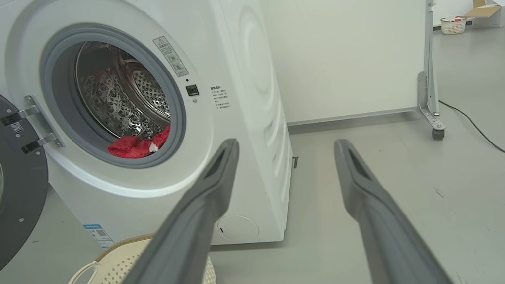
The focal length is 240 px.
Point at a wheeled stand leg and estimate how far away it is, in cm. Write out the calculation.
Pixel: (423, 110)
Edges: (417, 79), (438, 139)
Apparent size = √((438 - 417)² + (139 - 79)²) = 64 px
Physical size ≈ 24.7 cm
Depth = focal length × physical size / apparent size = 240 × 24.7 / 64 = 92.6 cm
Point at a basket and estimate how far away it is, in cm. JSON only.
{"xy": [112, 264], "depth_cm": 58.0}
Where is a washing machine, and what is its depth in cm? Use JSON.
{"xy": [116, 45], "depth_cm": 44.9}
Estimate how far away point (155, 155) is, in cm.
56.3
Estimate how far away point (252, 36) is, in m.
0.604
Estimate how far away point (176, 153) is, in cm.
55.5
